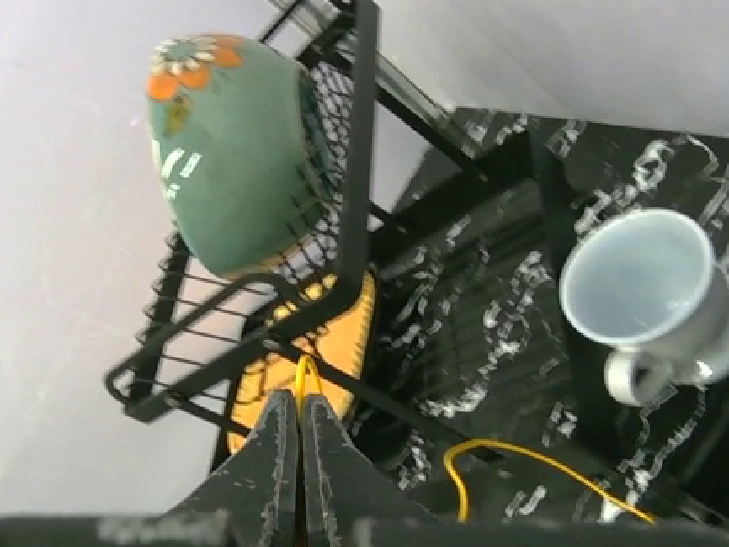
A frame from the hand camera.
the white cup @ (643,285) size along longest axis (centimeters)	11.8
